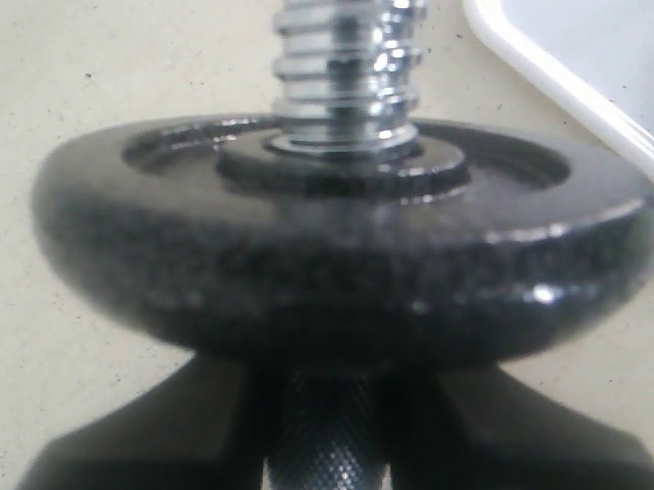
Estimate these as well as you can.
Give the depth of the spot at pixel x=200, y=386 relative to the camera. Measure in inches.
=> 3.1
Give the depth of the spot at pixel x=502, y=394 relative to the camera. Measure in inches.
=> 3.0
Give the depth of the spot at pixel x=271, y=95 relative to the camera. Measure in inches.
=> 8.9
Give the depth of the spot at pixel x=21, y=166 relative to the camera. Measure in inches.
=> 9.1
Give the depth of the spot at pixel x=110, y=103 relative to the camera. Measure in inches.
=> 9.2
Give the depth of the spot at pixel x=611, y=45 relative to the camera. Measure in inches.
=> 8.9
